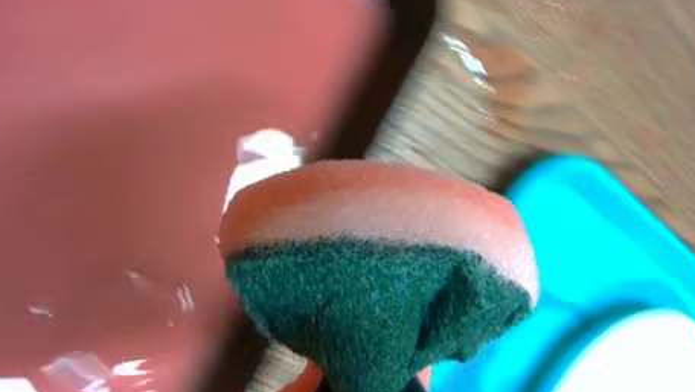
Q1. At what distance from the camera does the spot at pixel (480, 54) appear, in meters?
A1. 0.242m

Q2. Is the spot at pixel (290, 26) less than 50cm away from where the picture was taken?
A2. yes

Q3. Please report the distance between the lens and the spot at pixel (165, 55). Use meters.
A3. 0.182m

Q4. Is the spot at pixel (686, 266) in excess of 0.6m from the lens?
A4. no

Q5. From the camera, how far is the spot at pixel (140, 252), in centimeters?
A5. 18.9cm

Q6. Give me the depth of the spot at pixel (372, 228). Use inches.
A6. 2.8in

